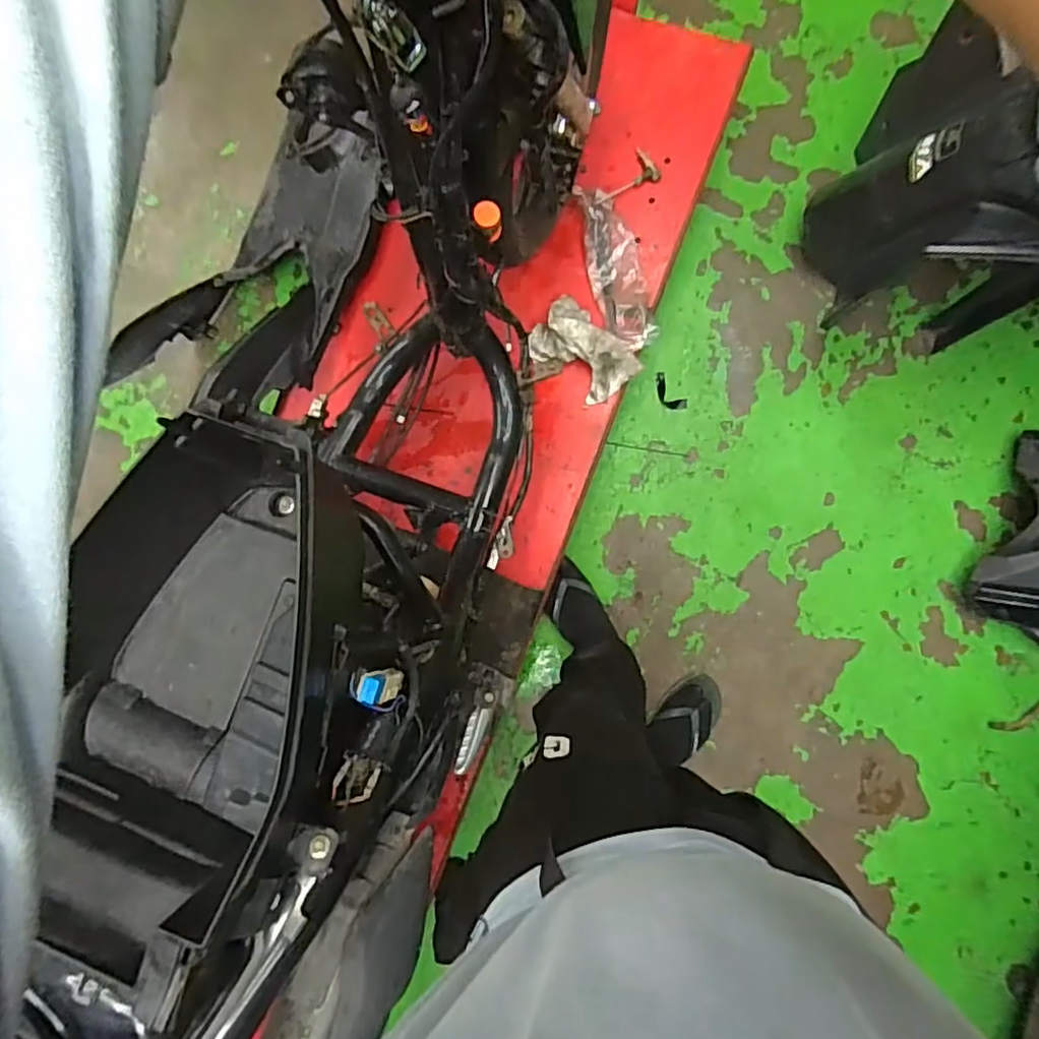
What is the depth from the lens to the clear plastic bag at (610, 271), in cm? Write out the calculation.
Opposite edges: (600, 191), (634, 352)
Actual span across the line of sight ≈ 28.8 cm
Span in the image = √((634 - 600)² + (352 - 191)²) = 165 px
Focal length ≈ 650 px
Depth = focal length × actual span / span in the image = 650 × 28.8 / 165 = 113.5 cm
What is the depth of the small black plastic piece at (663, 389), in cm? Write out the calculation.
Opposite edges: (655, 375), (685, 409)
Actual span across the line of sight ≈ 8.8 cm
Span in the image = √((685 - 655)² + (409 - 375)²) = 45 px
Depth = focal length × actual span / span in the image = 650 × 8.8 / 45 = 127.1 cm
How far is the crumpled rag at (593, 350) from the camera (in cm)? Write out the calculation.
Opposite edges: (536, 325), (617, 392)
Actual span across the line of sight ≈ 18.2 cm
Span in the image = √((617 - 536)² + (392 - 325)²) = 105 px
Depth = focal length × actual span / span in the image = 650 × 18.2 / 105 = 112.7 cm
